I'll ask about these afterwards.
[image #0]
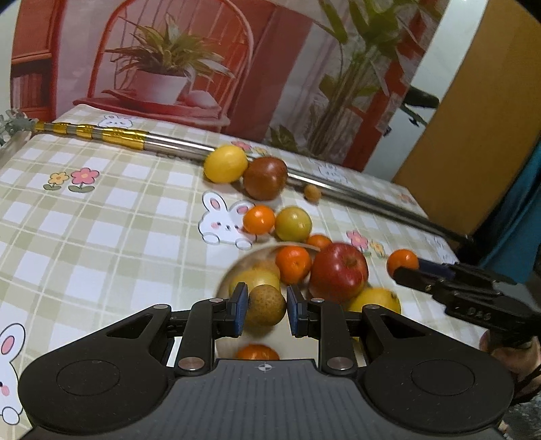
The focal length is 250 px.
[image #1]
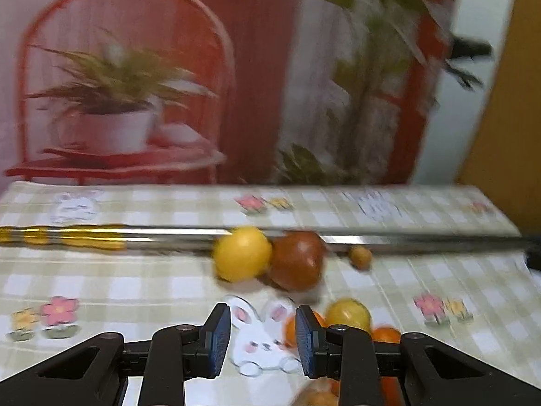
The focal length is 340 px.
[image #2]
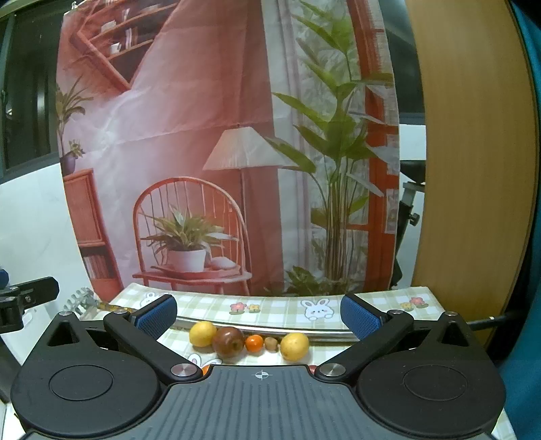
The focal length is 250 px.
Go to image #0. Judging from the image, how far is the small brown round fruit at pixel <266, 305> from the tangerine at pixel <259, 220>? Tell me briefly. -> 16.1 cm or so.
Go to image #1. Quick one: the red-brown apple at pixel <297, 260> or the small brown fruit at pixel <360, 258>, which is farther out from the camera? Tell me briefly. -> The small brown fruit, by depth.
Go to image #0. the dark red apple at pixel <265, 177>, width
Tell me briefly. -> Approximately 6.2 cm.
